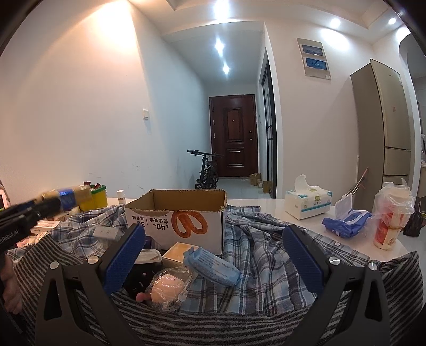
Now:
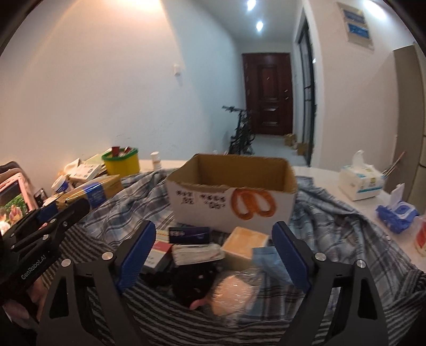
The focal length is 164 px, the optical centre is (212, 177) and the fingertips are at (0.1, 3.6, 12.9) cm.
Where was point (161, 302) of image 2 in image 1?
[114, 295]
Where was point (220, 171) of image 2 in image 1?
[169, 202]
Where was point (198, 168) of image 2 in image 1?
[153, 201]
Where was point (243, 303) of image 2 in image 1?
[174, 292]
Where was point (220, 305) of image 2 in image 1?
[156, 293]
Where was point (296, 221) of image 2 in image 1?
[237, 241]
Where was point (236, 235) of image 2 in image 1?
[175, 247]
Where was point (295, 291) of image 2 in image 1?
[230, 293]
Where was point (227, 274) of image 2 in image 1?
[163, 271]
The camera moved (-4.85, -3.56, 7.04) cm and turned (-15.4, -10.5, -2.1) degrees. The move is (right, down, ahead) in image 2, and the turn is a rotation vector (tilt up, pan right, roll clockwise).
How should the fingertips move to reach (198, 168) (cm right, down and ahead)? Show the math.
In image 1: (153, 201)
Lens distortion: too large to triangulate
Depth ≈ 38.8 cm
Right of the camera = (x - centre x) × depth / focal length = (198 - 212) × 38.8 / 164 = -3.3 cm
Down from the camera = (y - centre y) × depth / focal length = (168 - 177) × 38.8 / 164 = -2.1 cm
From the fingertips = (right, down, depth) - fingertips = (-3.3, -2.1, 38.8) - (0.1, 3.6, 12.9) = (-3.4, -5.7, 25.9) cm
Between the fingers? no
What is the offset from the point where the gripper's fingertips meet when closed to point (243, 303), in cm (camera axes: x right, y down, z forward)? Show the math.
In image 1: (174, 292)
Lens distortion: too large to triangulate
Depth ≈ 12.8 cm
Right of the camera ≈ 3.1 cm
Down from the camera ≈ 12.8 cm
From the fingertips = (right, down, depth) - fingertips = (3.1, 12.8, 12.8) - (0.1, 3.6, 12.9) = (3.0, 9.2, -0.1) cm
Between the fingers? no
